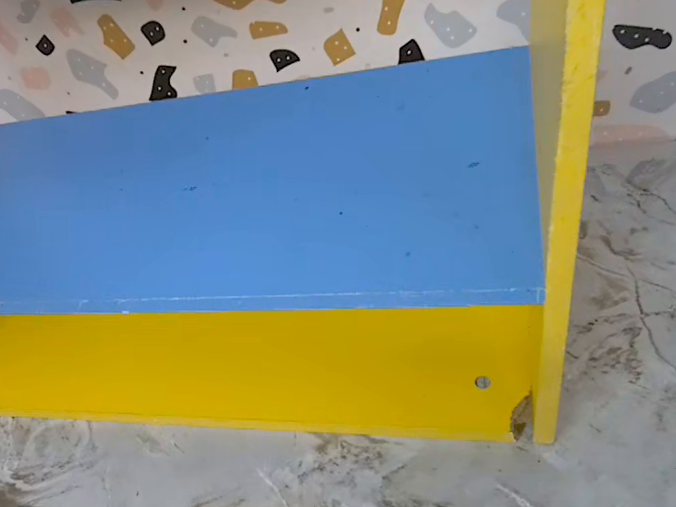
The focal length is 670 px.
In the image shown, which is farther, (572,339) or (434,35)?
(434,35)

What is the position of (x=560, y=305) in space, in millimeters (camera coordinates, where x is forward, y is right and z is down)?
(361, 107, 27)

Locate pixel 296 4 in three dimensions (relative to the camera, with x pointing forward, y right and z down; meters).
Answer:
(0.592, -0.041, -0.193)

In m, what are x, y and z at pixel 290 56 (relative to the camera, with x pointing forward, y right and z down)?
(0.625, -0.048, -0.162)

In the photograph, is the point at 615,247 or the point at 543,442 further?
the point at 615,247

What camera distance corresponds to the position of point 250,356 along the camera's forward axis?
527 mm

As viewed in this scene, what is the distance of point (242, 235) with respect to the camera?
0.422 metres

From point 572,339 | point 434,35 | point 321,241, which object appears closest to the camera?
point 321,241

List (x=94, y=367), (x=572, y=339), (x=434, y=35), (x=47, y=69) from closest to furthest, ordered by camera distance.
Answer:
(x=572, y=339) → (x=94, y=367) → (x=434, y=35) → (x=47, y=69)

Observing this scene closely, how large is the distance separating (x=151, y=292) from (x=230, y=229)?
6.3 centimetres

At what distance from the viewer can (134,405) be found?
0.516 metres

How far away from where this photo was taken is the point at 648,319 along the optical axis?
0.505 m

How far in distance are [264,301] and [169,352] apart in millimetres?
192

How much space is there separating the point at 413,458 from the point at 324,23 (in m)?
0.348

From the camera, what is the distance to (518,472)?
1.456 ft

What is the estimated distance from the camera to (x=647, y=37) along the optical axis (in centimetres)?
58.6

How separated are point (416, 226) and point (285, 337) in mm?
176

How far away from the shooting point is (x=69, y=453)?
0.504m

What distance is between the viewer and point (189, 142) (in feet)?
1.636

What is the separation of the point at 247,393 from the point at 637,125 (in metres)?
0.392

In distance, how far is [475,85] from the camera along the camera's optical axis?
472 mm

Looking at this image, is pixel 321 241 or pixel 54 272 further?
pixel 54 272

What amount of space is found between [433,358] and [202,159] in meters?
0.212
